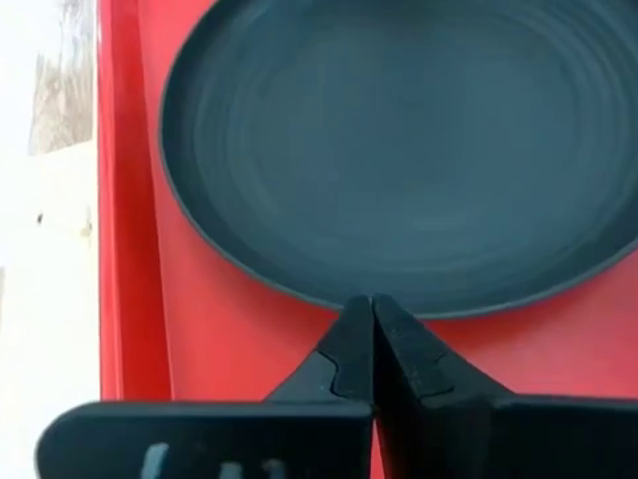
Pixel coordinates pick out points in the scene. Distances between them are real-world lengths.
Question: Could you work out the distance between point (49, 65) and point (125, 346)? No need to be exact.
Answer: Around 10 inches.

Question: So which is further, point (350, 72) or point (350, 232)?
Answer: Point (350, 72).

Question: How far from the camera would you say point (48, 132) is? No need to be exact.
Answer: Around 11 inches.

